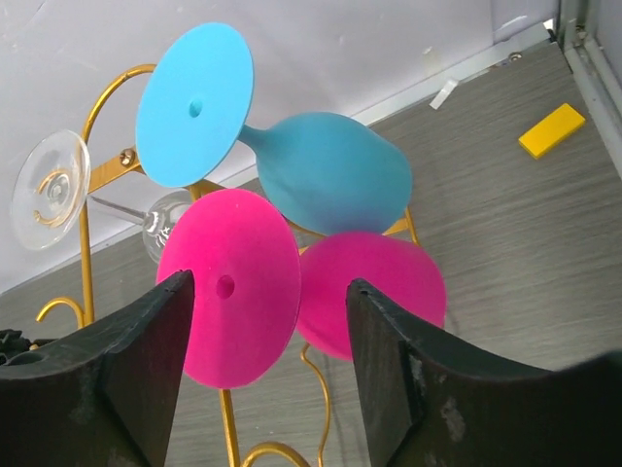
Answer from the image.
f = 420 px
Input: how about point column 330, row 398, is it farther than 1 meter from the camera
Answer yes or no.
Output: no
